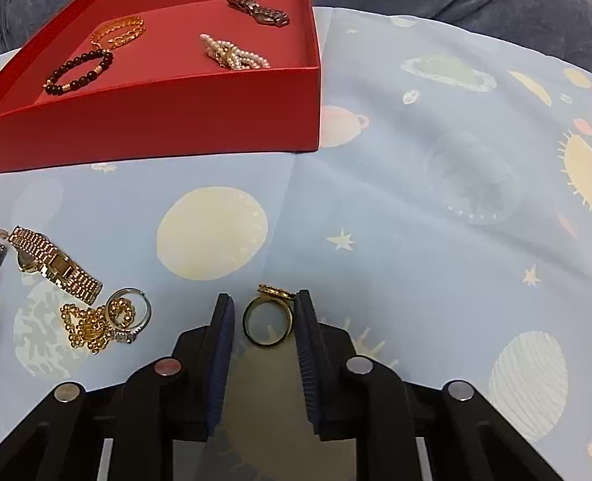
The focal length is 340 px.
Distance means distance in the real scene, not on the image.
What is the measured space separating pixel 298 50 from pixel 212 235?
159mm

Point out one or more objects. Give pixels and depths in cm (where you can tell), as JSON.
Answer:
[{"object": "silver ring", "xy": [133, 309]}, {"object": "red box", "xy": [152, 122], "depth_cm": 14.6}, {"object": "gold chain", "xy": [92, 325]}, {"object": "gold ring", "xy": [267, 322]}, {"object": "gold watch", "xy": [56, 265], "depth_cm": 13.5}]

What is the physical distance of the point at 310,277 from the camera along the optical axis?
0.14 meters

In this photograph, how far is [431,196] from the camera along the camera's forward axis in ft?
0.50

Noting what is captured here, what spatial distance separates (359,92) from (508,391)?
177mm

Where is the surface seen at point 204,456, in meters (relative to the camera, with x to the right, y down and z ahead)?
(-0.031, 0.079, 0.101)

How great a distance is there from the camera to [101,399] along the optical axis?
6.6 cm

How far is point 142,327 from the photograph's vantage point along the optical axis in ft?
0.41

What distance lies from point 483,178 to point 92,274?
0.645 ft

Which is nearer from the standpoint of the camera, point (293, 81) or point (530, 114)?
point (293, 81)

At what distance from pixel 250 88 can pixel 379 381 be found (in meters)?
0.12

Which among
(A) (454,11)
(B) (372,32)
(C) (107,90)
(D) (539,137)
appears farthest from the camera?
(A) (454,11)

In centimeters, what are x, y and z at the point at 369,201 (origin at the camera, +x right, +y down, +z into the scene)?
(3.4, -1.8, 15.3)

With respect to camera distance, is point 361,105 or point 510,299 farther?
point 361,105

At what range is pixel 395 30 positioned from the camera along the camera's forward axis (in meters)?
0.23

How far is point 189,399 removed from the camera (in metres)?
0.07

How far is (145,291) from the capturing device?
13.3 centimetres

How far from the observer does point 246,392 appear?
4.49 inches
